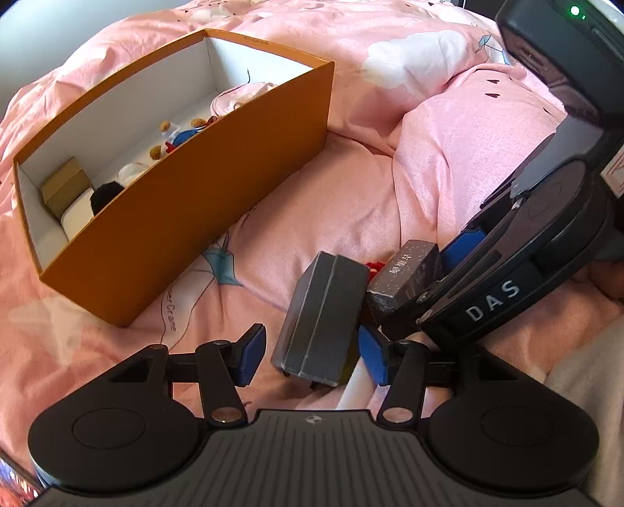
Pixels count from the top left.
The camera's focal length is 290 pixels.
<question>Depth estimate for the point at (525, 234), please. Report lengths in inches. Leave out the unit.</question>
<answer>3.0</answer>
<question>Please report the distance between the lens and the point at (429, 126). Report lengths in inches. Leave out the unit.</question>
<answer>10.6</answer>
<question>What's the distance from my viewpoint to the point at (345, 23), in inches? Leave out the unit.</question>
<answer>13.0</answer>
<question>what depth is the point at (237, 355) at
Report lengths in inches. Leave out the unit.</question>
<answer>4.0</answer>
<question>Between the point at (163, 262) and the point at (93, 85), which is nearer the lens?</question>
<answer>point at (163, 262)</answer>
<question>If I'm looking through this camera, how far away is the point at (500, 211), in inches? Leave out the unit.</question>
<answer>5.6</answer>
